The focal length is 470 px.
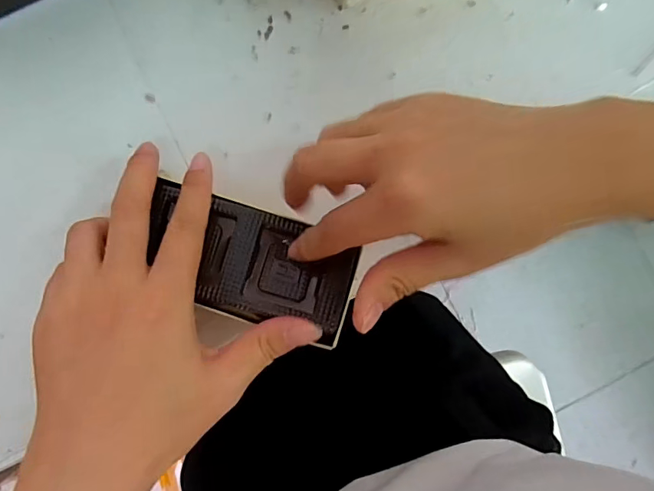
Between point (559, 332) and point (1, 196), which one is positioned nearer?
point (1, 196)

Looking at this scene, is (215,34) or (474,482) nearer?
(215,34)

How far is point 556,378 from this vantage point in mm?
1011

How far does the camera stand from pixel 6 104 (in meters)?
0.251

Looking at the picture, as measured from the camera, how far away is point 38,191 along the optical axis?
251 mm

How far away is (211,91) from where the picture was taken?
27.0 centimetres

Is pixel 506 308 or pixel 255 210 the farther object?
pixel 506 308

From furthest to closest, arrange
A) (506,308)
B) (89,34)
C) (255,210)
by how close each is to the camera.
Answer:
(506,308) > (89,34) > (255,210)

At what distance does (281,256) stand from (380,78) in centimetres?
12.8

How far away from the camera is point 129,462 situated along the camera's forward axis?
17.7 cm

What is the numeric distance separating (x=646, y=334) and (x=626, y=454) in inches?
10.13

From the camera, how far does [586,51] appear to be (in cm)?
30.5

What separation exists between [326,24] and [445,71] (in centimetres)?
7.8

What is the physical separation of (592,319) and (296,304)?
1.006 meters

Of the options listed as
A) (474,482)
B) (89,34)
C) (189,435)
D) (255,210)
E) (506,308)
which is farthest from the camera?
(506,308)

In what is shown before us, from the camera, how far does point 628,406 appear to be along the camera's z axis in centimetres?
105.7

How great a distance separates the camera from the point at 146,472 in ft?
0.593

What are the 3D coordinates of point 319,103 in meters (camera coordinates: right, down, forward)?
(-0.005, -0.084, 0.275)

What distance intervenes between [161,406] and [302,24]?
0.226 m

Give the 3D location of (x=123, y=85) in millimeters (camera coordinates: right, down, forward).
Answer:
(-118, -92, 262)

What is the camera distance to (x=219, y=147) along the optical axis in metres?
0.267

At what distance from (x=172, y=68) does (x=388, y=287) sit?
0.182 meters

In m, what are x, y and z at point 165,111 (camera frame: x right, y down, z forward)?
(-0.094, -0.077, 0.264)
